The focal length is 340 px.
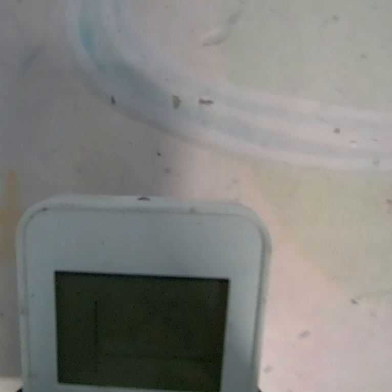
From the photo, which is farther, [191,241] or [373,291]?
[373,291]

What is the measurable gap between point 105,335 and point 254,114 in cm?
7.8

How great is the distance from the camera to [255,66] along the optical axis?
111 millimetres

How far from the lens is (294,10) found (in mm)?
113

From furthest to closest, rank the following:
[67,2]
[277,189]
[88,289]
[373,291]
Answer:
[373,291] > [277,189] > [67,2] > [88,289]

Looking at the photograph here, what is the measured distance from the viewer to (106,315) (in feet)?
0.209

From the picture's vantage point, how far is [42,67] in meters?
0.088

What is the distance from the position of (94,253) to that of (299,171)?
8.2 cm

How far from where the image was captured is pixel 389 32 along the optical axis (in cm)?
12.7

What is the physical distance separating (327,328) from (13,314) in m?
0.112

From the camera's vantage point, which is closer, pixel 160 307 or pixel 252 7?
pixel 160 307

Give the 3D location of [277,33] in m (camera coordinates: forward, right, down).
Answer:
(0.112, 0.023, -0.046)

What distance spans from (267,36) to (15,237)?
0.309 feet

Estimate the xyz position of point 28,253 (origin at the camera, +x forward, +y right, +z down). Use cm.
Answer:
(6.0, -3.2, 1.0)

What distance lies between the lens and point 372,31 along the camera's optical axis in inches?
4.88

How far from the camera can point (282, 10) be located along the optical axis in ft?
0.365

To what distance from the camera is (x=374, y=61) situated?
0.415 ft

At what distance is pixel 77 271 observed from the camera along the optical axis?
61mm

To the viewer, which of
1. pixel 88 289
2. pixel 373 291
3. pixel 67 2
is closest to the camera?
pixel 88 289

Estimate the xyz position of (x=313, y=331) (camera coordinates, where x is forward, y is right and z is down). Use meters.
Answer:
(0.137, 0.042, 0.047)

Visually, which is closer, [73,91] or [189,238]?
[189,238]

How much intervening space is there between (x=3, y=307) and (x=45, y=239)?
0.050 meters
